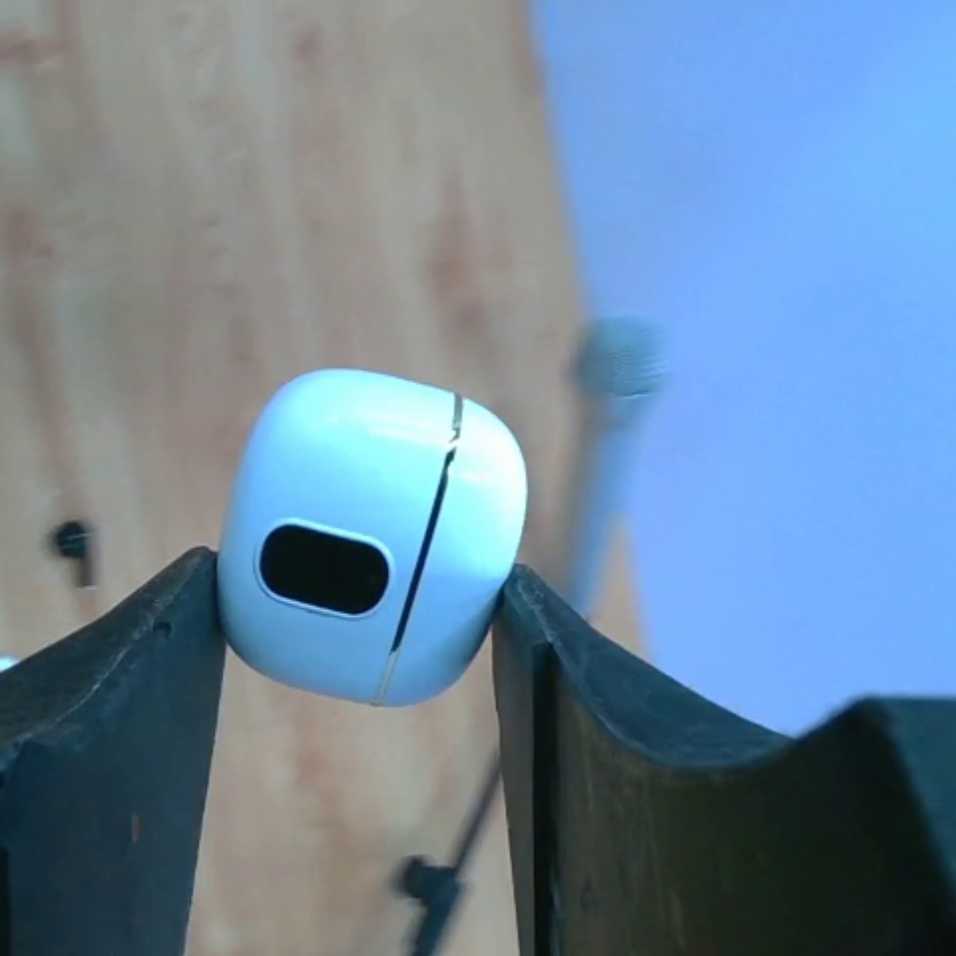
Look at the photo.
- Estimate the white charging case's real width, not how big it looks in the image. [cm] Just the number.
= 4.2
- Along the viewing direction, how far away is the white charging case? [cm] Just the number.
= 11.9
